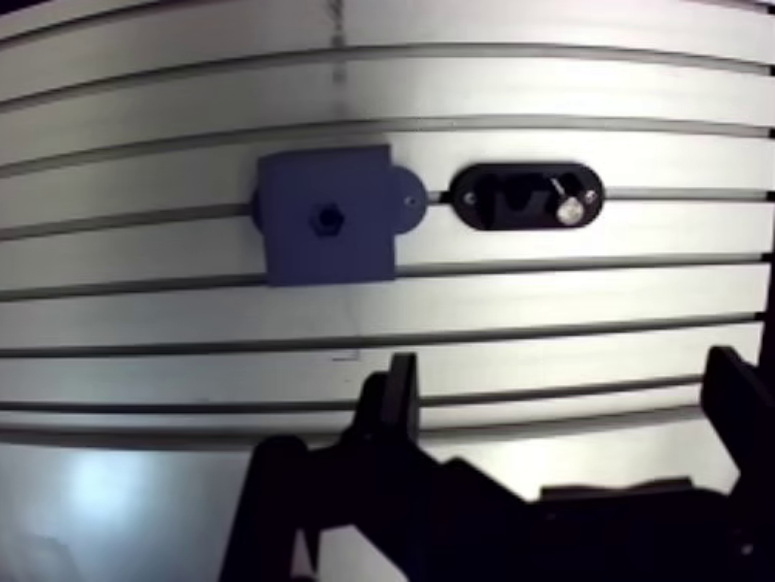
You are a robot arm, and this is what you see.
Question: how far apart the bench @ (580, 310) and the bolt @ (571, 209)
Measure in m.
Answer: about 0.098 m

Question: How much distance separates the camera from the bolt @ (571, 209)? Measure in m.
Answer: about 0.353 m

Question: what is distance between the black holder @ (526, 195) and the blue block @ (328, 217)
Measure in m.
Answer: about 0.129 m

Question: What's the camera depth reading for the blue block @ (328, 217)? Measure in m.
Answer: about 0.330 m

